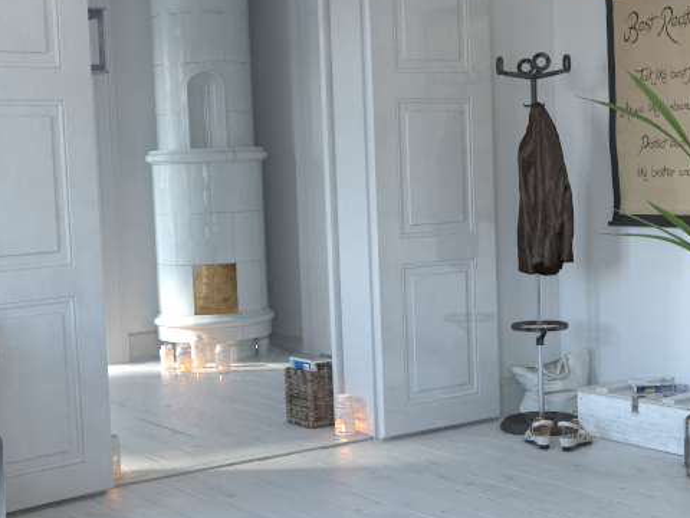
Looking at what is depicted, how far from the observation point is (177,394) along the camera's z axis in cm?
693

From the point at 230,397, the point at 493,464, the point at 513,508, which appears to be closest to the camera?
the point at 513,508

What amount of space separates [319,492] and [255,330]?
336 centimetres

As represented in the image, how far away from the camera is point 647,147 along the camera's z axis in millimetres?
5647

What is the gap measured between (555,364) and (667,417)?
0.94 m

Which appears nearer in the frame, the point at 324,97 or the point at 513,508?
the point at 513,508

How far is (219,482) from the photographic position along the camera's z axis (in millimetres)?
4951

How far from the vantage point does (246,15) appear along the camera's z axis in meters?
8.08

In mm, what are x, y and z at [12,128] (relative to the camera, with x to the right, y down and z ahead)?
(-1178, -460, 4517)

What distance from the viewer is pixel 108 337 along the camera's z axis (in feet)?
26.6

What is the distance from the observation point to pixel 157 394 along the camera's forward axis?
6.95 metres

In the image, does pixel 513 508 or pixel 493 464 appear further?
pixel 493 464

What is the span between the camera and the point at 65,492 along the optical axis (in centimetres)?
471

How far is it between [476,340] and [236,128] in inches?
109

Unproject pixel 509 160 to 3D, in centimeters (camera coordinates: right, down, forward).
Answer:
(77, -46, 601)

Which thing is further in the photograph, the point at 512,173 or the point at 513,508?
the point at 512,173

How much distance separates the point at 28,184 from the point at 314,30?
3658mm

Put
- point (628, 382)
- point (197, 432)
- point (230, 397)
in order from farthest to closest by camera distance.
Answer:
point (230, 397)
point (197, 432)
point (628, 382)

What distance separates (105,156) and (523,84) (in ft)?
10.2

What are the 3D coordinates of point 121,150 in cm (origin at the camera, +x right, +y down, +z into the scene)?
(-143, -69, 817)

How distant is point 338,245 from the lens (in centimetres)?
581

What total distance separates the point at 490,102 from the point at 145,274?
3263 mm

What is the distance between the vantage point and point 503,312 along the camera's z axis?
6.03 metres
